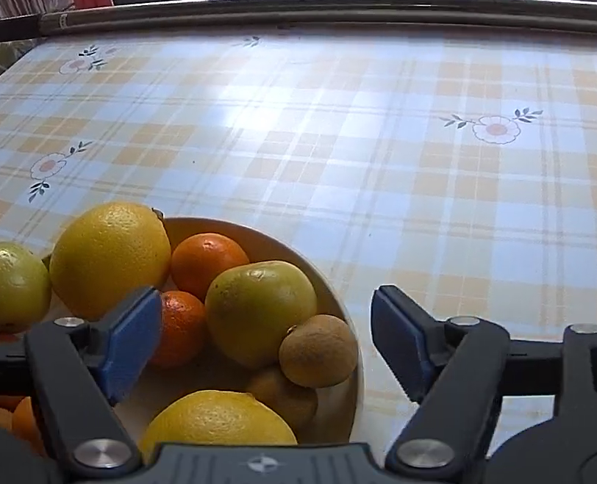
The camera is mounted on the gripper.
Prompt: How far from the camera would you say the lemon at <216, 419> is?
Response: 16.8 centimetres.

Prompt: How far from the camera would you say the surface at <506, 107> is?
Response: 34.6 centimetres.

Prompt: How far from the camera would you say the brown kiwi at <317, 350> is?
Response: 19.5 centimetres.

Prompt: How far from the camera would you say the surface at <360, 401> is?
Response: 19.9 centimetres.

Prompt: How far from the camera would you say the surface at <295, 204> is?
Response: 31.5 centimetres.

Prompt: How far from the camera would you say the surface at <429, 189> is?
Response: 30.6 centimetres.

Prompt: Would you say the surface at <145, 269> sits under 49 centimetres away from the camera? Answer yes or no.
Response: Yes.

Prompt: Between the brown kiwi at <317, 350> and the lemon at <216, 419>, how far is it?
Response: 4.6 centimetres.

